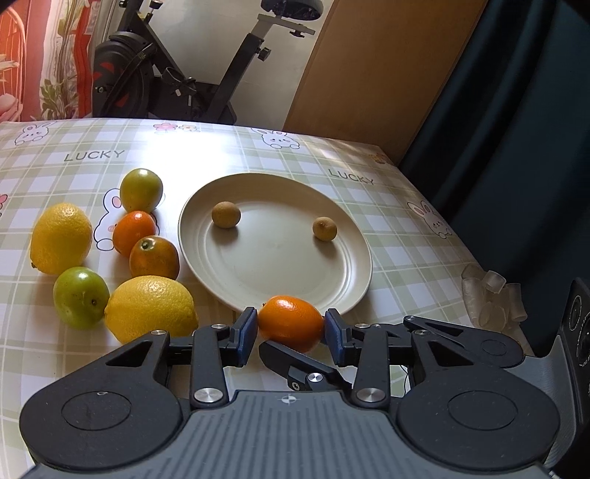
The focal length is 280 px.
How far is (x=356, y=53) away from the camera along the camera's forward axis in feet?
1.608

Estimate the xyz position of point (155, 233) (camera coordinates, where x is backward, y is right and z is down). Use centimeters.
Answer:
(-22.8, -12.1, -1.4)

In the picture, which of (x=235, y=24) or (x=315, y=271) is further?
(x=235, y=24)

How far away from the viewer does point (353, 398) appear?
0.199ft

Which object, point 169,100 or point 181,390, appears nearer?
point 181,390

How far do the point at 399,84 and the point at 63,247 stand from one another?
0.674m

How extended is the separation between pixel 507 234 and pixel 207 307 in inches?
19.46

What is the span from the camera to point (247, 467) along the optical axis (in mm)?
39

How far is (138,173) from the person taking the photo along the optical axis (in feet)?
0.760

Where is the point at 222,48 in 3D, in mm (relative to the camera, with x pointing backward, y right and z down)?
(-1014, -315, -940)

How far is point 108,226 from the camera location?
0.231 meters

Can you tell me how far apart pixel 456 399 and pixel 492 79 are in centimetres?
65.8

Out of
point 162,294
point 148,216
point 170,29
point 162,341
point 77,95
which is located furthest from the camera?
point 170,29

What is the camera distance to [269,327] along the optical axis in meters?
0.142

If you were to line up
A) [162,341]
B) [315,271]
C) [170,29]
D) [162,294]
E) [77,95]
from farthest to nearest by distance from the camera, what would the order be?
[170,29] > [77,95] > [315,271] > [162,294] > [162,341]

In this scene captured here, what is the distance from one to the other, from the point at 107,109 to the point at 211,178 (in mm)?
1074

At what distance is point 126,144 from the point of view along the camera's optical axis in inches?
12.89

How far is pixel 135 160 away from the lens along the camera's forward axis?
310 millimetres

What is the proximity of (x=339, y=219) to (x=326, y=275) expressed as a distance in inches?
3.11

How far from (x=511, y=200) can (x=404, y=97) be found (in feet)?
1.119

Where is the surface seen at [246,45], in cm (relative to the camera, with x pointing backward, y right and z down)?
(-75.1, -14.9, -69.8)

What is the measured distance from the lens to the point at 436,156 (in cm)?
56.2
